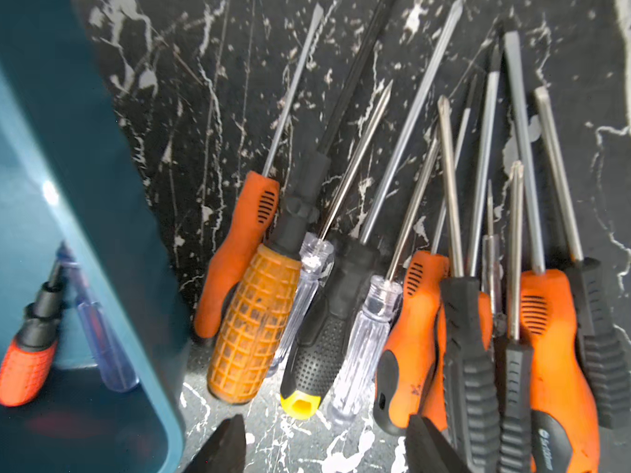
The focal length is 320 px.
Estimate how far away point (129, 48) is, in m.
0.150
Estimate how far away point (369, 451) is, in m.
0.181
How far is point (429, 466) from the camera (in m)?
0.077
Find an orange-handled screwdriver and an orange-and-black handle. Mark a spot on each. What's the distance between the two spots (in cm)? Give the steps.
Orange-handled screwdriver: pixel (257, 202), depth: about 14.2 cm
Orange-and-black handle: pixel (19, 380), depth: about 15.5 cm
Difference in the image plane: about 14.4 cm
Depth difference = 15.5 - 14.2 = 1.3 cm
Straight-line distance = sqrt(difference in the image plane^2 + depth difference^2) = sqrt(14.4^2 + 1.3^2) = 14.5 cm
